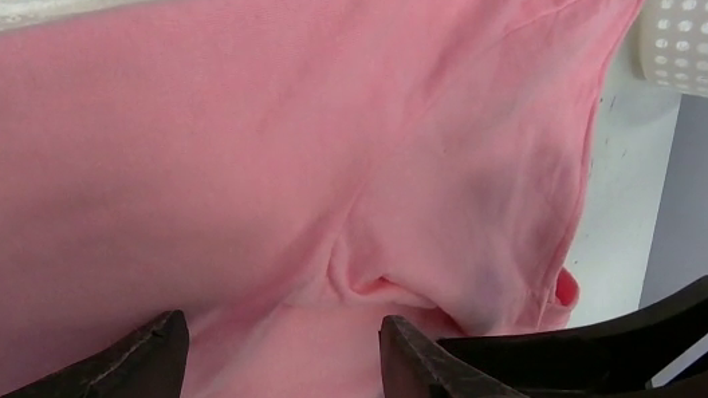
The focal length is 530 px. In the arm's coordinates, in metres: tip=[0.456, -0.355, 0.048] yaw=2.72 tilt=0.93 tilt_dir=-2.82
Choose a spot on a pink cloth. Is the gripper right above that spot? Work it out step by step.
Pink cloth: pixel (299, 154)
Where the gripper would land: (234, 305)
Error right in the image ~ 0.026 m
Error up in the image ~ 0.045 m
Image right, in the arm's axes = (cos(yaw), sin(yaw)) = (cos(2.72), sin(2.72)) = (-0.912, 0.409)
Image up, in the arm's axes = (-sin(yaw), cos(yaw)) = (-0.409, -0.912)
Move = error right * image right + error up * image up = 0.026 * (-0.912, 0.409) + 0.045 * (-0.409, -0.912) = (-0.042, -0.030) m
Goal = tip + move = (0.456, -0.355) + (-0.042, -0.030) = (0.414, -0.385) m
Length of the move = sqrt((-0.042)**2 + (-0.030)**2) = 0.052 m
Lined up (within 0.02 m)? 0.052 >= 0.02, so no
